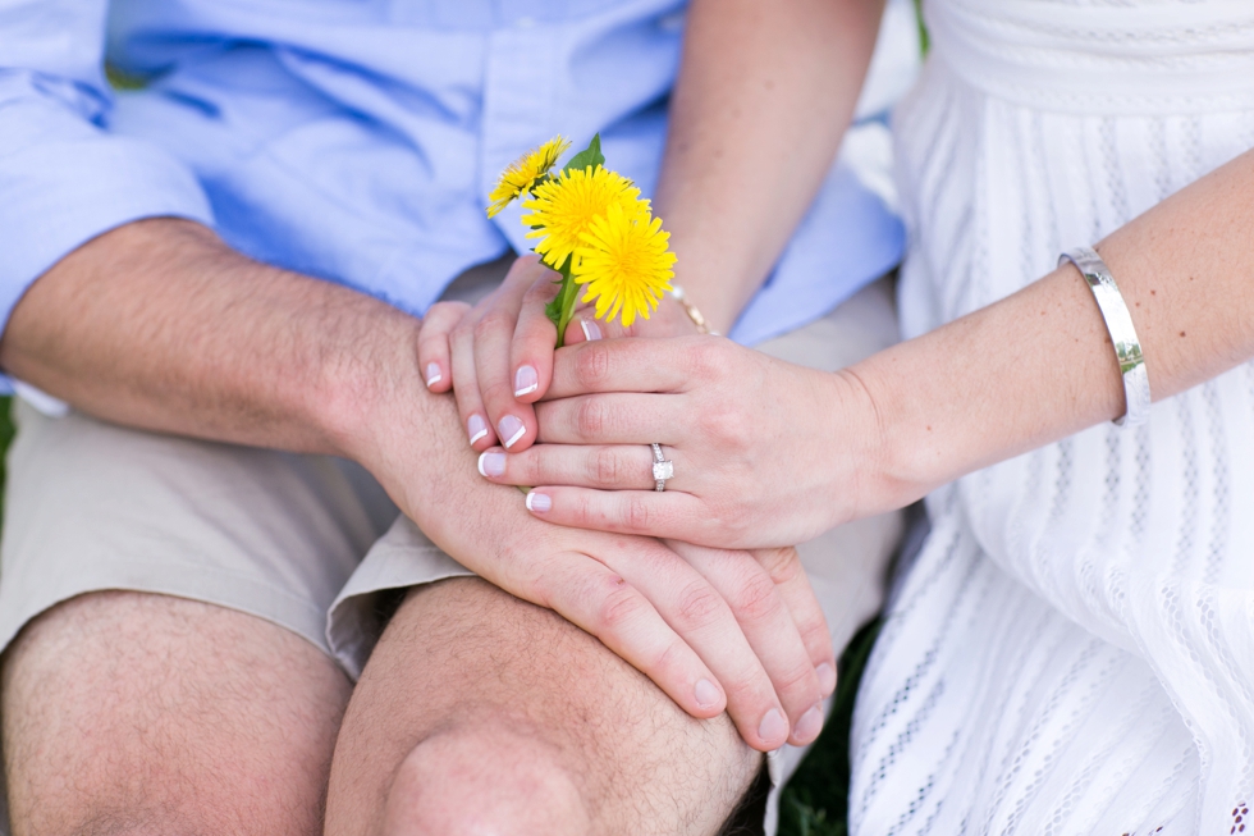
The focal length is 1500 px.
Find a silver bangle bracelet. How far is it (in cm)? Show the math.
Pixel: (1116, 332)
Opposite edges: (1087, 247), (1145, 419)
Size in pixels = √((1145 − 1087)² + (419 − 247)²) = 182 px
Actual size ≈ 6.3 cm
Depth = focal length × actual size ÷ size in pixels = 1500 × 6.3 ÷ 182 = 51.9 cm
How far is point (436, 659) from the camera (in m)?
0.515
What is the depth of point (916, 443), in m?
0.545
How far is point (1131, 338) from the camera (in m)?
0.519
